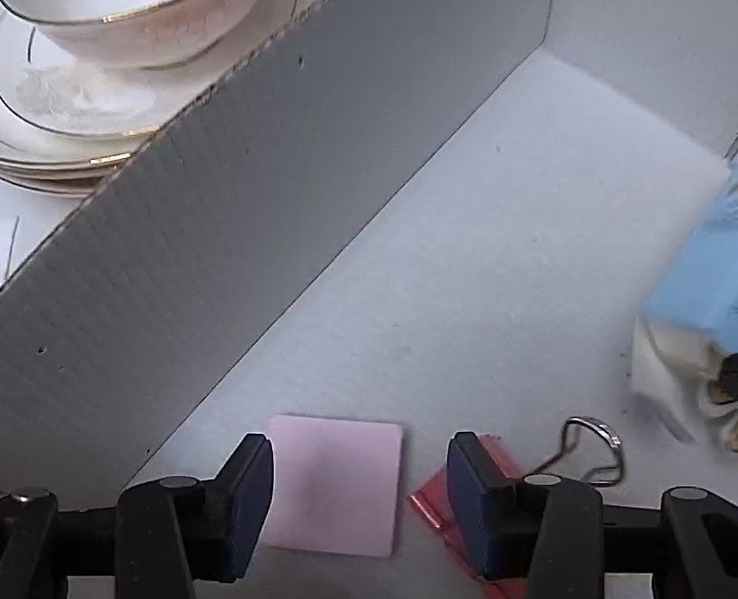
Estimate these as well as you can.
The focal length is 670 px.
How much farther into the scene does the spot at (369, 180) lie than the spot at (226, 523)?
[a] 189mm
[b] 445mm
[c] 123mm
[d] 290mm
[c] 123mm
depth from camera for the spot at (334, 552)
[a] 199mm
[b] 350mm
[a] 199mm
Tell me the distance from the viewpoint to the spot at (28, 427).
[a] 294mm
[b] 148mm
[b] 148mm
Is the spot at (450, 565) nearer than 300mm to the camera or not?
[a] No
[b] Yes
[b] Yes
Please compare the spot at (21, 518) and the spot at (29, 481) and say which is nearer to the camera.
[a] the spot at (21, 518)
[b] the spot at (29, 481)
[a] the spot at (21, 518)
